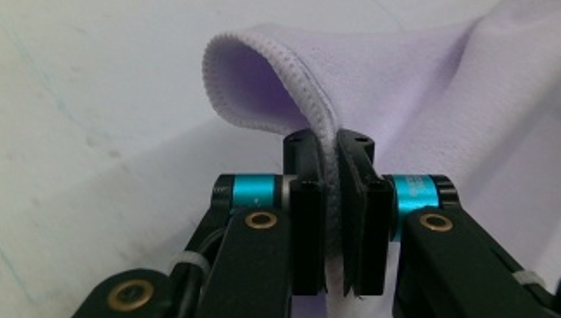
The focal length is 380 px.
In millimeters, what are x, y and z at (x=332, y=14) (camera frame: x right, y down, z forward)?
(44, -123, 314)

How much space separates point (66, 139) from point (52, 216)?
0.143 feet

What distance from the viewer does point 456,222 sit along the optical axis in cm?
7.2

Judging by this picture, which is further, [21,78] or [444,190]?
[21,78]

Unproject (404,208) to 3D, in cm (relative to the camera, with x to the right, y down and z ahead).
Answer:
(2.7, 1.1, 8.2)

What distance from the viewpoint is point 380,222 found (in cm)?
8.0

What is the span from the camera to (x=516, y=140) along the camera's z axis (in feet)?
0.919

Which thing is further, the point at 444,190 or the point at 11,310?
the point at 11,310

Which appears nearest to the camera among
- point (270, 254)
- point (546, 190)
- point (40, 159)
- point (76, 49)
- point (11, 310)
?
point (270, 254)

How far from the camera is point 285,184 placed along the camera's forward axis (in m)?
0.087

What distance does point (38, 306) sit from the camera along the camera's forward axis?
6.02 inches

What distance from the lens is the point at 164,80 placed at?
0.232 m

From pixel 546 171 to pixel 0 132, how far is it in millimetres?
345

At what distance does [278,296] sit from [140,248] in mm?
137

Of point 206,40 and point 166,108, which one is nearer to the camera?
point 166,108

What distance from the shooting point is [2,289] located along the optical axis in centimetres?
15.3

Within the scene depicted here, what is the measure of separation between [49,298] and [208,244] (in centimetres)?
12.0

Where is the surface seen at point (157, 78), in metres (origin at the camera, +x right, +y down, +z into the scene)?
(-0.076, -0.050, 0.231)

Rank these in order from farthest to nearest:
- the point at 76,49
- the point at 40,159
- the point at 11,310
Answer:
the point at 76,49 > the point at 40,159 > the point at 11,310

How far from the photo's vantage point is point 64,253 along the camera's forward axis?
0.544 ft

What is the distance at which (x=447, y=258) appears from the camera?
0.062m

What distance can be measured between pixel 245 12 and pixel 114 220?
0.612 ft

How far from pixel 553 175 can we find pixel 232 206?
0.914 feet
